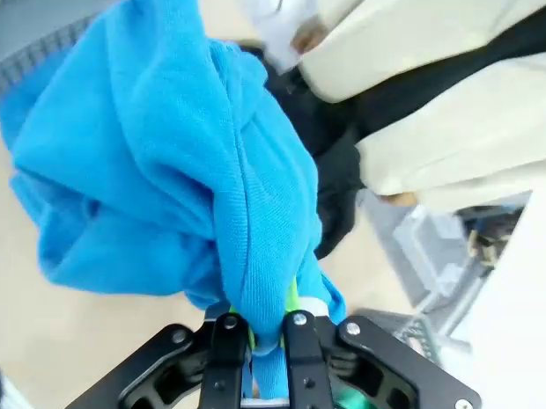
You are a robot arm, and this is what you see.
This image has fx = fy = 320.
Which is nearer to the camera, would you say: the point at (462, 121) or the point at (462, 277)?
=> The point at (462, 121)
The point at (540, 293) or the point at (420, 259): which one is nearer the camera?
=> The point at (540, 293)
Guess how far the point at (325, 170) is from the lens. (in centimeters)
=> 40.9 cm
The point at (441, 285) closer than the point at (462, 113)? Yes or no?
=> No
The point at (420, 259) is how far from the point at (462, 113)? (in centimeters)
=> 139.0 cm
